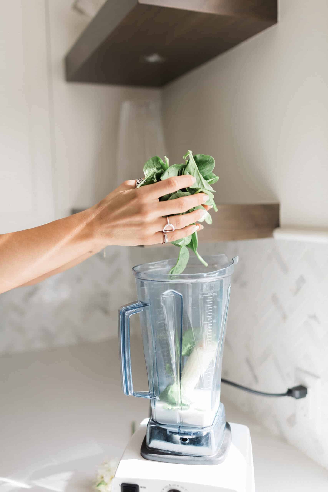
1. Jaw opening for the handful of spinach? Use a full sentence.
Width-wise, the handful of spinach comes in at 11.0 centimetres.
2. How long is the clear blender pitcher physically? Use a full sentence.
At full length, the clear blender pitcher measures close to 29.9 centimetres.
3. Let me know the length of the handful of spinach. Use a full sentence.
Along its longest axis, the handful of spinach measures 17.5 centimetres.
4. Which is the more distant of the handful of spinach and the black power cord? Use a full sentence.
Measured from the camera, the farther of the handful of spinach and the black power cord is the black power cord.
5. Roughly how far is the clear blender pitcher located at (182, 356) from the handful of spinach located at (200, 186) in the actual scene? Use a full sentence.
As the crow flies, the clear blender pitcher located at (182, 356) to the handful of spinach located at (200, 186) is 25.2 centimetres.
